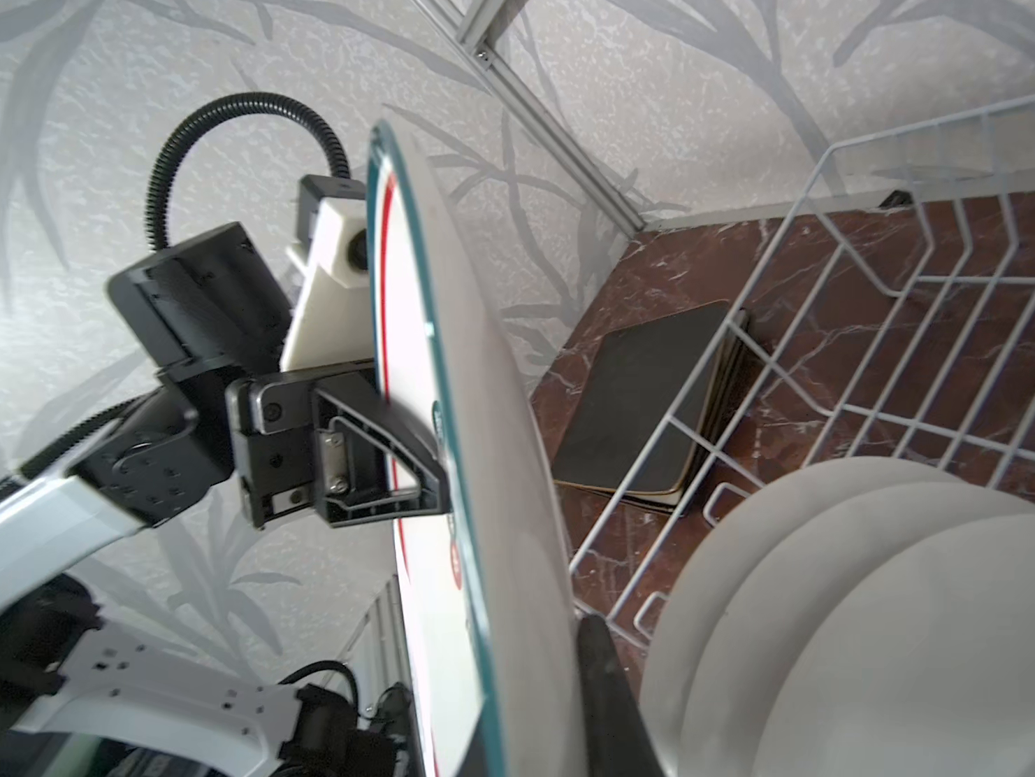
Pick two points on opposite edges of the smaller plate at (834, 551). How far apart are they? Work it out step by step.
Physical size: about 12.9 cm
Edge pixels: (682, 735), (957, 483)
Size in the image = sqrt((957 - 682)^2 + (735 - 483)^2) = 373 px
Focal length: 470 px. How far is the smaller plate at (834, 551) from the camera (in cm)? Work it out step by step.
Depth = focal length * physical size / size in the image = 470 * 12.9 / 373 = 16.3 cm
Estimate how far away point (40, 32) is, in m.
0.545
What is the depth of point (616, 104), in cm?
64.9
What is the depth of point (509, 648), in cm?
5.6
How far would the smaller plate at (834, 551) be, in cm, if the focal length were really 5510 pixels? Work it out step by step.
Depth = focal length * physical size / size in the image = 5510 * 12.9 / 373 = 190.6 cm
